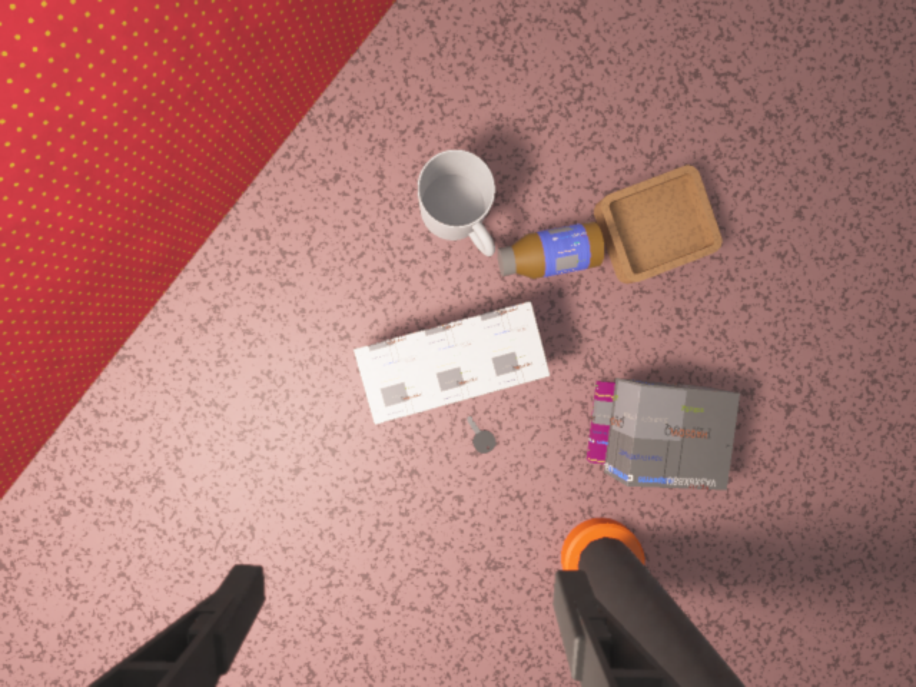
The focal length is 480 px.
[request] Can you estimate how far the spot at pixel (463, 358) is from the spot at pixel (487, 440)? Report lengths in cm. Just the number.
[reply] 11.7
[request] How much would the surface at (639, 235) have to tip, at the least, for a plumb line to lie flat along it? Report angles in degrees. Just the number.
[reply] 90
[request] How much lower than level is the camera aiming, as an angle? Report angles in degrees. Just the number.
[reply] 86
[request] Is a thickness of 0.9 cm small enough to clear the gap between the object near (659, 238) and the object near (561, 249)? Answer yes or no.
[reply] Yes
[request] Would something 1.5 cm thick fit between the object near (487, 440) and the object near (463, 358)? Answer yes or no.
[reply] Yes
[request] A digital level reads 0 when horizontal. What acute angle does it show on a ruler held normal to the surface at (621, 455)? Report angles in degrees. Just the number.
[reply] 11
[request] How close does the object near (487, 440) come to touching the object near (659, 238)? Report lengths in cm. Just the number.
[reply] 22.2
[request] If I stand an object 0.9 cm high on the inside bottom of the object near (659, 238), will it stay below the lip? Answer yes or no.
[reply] Yes
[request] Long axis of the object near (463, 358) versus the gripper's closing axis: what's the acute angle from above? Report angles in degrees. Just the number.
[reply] 16
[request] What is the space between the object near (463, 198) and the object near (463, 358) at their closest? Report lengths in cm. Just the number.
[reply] 5.6
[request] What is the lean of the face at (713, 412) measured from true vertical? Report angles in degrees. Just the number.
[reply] 79
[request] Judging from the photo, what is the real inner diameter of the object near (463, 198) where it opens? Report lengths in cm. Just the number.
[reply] 7.0
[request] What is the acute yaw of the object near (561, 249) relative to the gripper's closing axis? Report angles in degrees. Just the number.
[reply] 12
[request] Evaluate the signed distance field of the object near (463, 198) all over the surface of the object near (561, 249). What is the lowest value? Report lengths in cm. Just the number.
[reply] 0.6
